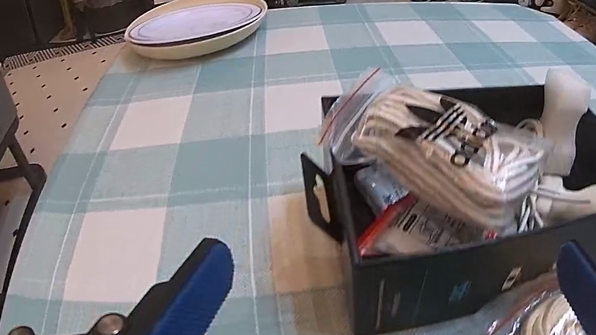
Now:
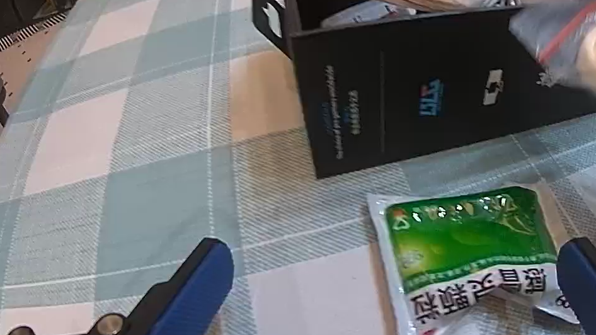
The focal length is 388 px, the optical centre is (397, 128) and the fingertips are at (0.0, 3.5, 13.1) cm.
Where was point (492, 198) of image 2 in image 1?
out of view
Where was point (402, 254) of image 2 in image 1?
out of view
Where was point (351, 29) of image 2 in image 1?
[404, 258]
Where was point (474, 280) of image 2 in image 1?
out of view
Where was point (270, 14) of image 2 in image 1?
[320, 196]
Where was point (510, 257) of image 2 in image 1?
out of view
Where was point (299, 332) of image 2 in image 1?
out of view
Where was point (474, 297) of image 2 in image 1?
out of view
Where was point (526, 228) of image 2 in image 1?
out of view
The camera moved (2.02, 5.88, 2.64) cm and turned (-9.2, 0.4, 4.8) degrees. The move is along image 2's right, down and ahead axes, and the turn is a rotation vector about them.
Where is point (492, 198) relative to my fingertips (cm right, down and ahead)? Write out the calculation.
Same point in image 1: out of view, so can't triangulate
Estimated depth ≈ 15.3 cm
Right of the camera ≈ 3.9 cm
Down from the camera ≈ 2.8 cm
From the fingertips = (right, down, depth) - fingertips = (3.9, 2.8, 15.3) - (0.0, 3.5, 13.1) = (3.9, -0.7, 2.2) cm
Is that point where the fingertips would close? no
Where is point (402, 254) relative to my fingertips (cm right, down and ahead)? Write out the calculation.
Same point in image 1: out of view, so can't triangulate
Estimated depth ≈ 13.7 cm
Right of the camera ≈ 0.2 cm
Down from the camera ≈ 4.6 cm
From the fingertips = (right, down, depth) - fingertips = (0.2, 4.6, 13.7) - (0.0, 3.5, 13.1) = (0.2, 1.1, 0.6) cm
Is that point where the fingertips would close? maybe
